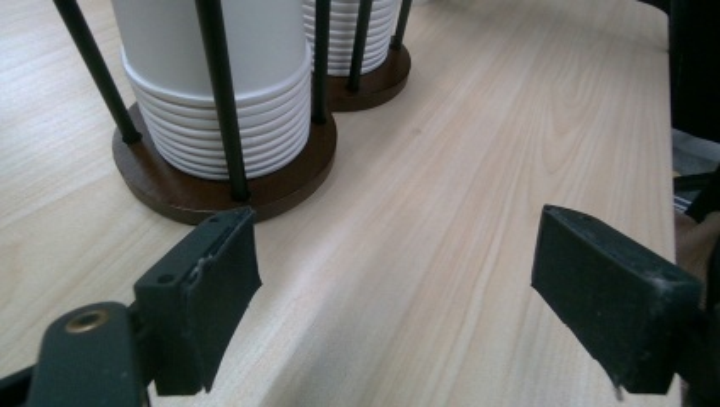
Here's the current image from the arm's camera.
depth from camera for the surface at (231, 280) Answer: 8 centimeters
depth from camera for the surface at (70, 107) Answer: 20 centimeters
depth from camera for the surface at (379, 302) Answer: 15 centimeters
